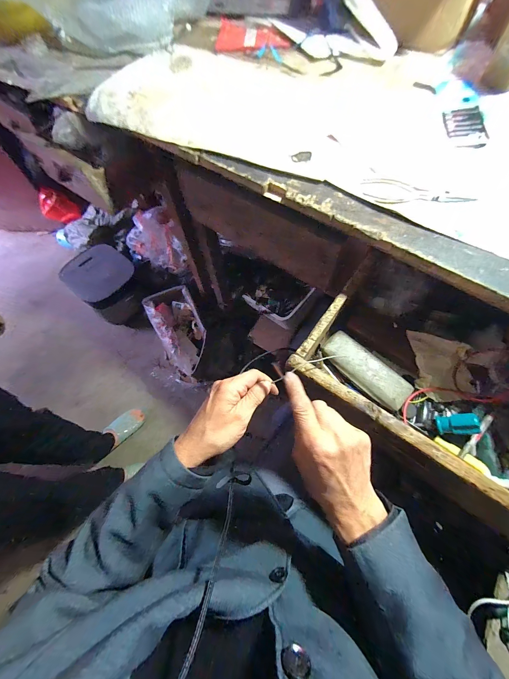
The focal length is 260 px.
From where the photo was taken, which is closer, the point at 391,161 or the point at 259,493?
the point at 391,161

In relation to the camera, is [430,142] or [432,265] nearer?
[432,265]

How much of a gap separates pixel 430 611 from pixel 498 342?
0.364 m

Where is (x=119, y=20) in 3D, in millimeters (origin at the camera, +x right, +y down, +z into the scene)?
(-308, -727, 592)

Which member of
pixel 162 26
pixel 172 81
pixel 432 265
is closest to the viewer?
pixel 432 265

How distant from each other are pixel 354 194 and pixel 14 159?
1.572 m

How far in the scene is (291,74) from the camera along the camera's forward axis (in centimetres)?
53.0

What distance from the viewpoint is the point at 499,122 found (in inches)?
16.05

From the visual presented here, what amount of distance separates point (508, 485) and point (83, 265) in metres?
1.425

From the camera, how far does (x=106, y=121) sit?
20.20 inches

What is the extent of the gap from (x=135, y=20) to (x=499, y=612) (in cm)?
141.0

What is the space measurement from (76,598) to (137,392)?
0.970m

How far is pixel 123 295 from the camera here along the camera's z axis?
1.143 m

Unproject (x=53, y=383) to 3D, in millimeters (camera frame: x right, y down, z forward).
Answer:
(-898, 198, 1158)

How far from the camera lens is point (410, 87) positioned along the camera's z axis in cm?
47.1

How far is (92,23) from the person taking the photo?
1.974 feet

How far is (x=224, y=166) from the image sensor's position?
422mm

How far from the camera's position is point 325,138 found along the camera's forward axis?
0.434 m

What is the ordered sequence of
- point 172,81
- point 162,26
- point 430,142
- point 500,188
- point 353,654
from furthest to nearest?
point 162,26 → point 172,81 → point 430,142 → point 500,188 → point 353,654

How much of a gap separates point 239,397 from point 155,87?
66.1 cm

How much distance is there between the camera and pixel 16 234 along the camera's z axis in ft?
4.791

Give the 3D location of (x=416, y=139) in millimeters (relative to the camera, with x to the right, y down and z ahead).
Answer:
(260, -320, 415)
